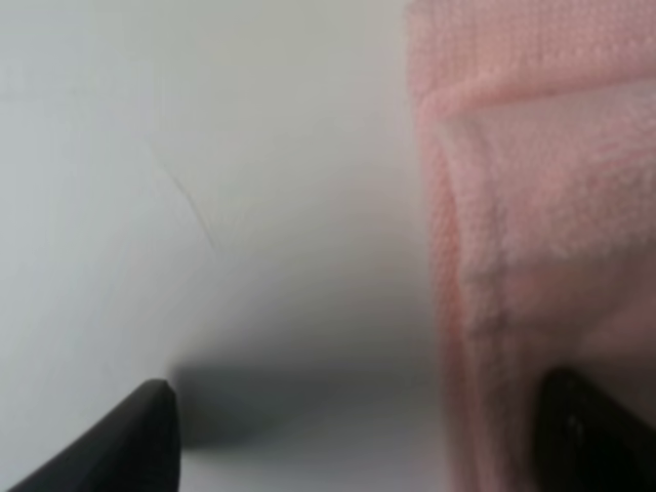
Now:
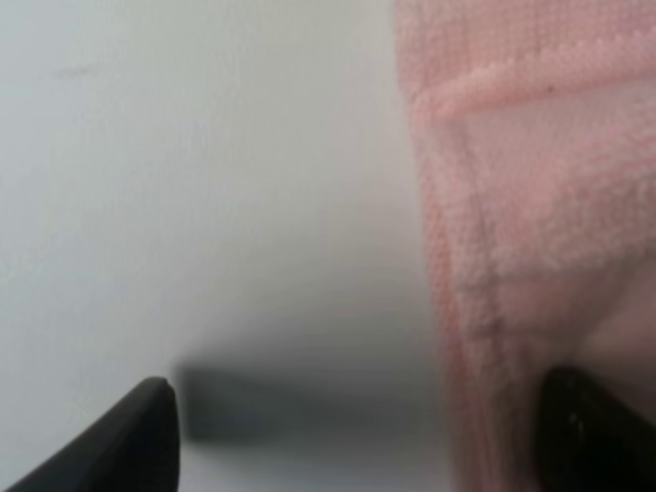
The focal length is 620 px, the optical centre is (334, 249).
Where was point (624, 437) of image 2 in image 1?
on the gripper
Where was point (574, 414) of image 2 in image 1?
on the gripper
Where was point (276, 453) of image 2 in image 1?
out of view
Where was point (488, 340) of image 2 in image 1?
moved
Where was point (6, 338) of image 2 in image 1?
out of view
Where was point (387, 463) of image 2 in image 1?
out of view
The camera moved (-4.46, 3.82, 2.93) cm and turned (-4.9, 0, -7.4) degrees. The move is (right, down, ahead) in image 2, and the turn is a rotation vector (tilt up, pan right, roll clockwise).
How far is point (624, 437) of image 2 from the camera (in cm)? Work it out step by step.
Same point in image 1: it moves with the camera, so can't triangulate
Depth by eye ≈ 9.4 cm
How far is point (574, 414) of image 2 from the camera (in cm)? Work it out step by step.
Same point in image 1: it moves with the camera, so can't triangulate
Depth by eye ≈ 10.5 cm
